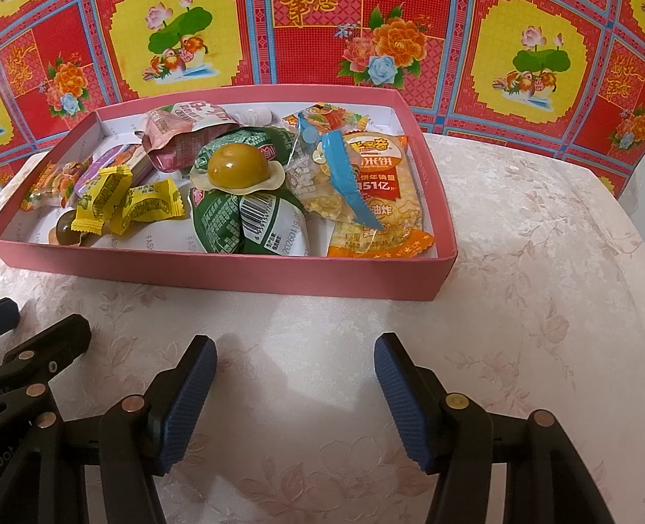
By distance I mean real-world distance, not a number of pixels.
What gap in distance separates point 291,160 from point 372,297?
7.3cm

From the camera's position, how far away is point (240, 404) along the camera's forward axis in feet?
0.365

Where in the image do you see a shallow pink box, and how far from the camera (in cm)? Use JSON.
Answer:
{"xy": [218, 273], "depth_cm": 12.7}

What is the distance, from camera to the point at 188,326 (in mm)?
130

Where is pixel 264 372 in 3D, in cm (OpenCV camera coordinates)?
(-2.3, 4.5, 12.0)

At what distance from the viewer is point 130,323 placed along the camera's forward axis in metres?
0.128

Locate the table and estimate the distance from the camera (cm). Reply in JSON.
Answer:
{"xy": [528, 299], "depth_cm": 14.3}

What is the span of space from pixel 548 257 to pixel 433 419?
149 millimetres

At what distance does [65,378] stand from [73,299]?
0.153 feet

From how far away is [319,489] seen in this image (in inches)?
3.64

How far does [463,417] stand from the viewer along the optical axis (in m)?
0.068

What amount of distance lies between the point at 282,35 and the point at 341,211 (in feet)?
0.514

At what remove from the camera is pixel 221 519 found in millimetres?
82

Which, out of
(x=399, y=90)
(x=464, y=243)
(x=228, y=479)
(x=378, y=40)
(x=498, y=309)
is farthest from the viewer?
(x=399, y=90)

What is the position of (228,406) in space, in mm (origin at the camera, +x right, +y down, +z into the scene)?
(-36, 57, 110)

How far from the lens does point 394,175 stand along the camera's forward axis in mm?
159

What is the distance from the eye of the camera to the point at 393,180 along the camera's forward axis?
6.18 inches

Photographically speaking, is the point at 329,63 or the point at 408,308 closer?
the point at 408,308
